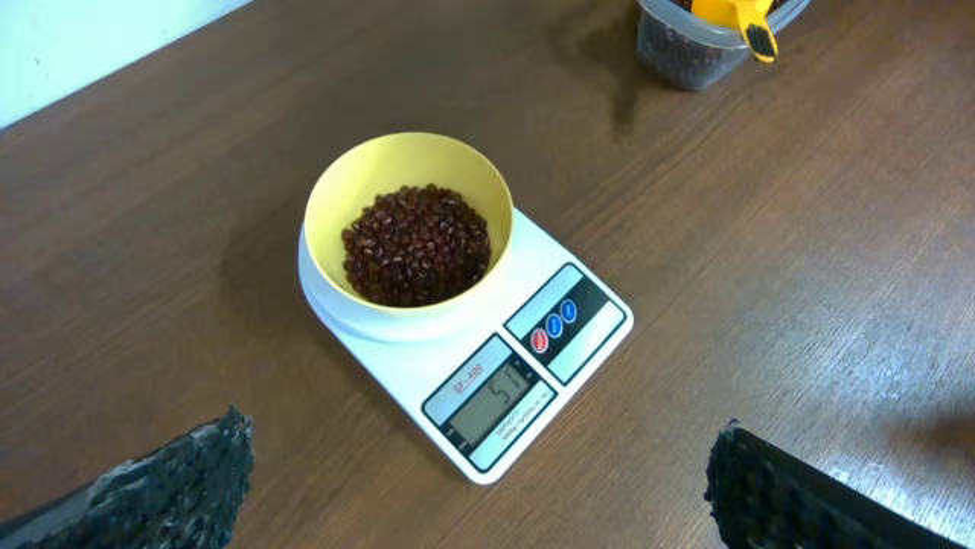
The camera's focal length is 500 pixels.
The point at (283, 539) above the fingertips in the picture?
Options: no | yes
no
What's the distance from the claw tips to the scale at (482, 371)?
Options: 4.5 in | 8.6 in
8.6 in
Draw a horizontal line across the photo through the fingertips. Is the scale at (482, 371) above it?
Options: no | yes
yes
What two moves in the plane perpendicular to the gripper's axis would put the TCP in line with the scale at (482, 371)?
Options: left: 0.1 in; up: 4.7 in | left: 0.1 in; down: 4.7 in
left: 0.1 in; down: 4.7 in
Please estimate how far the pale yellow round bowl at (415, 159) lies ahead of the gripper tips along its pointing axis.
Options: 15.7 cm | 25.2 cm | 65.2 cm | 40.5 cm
25.2 cm
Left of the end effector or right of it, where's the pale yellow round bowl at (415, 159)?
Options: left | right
left
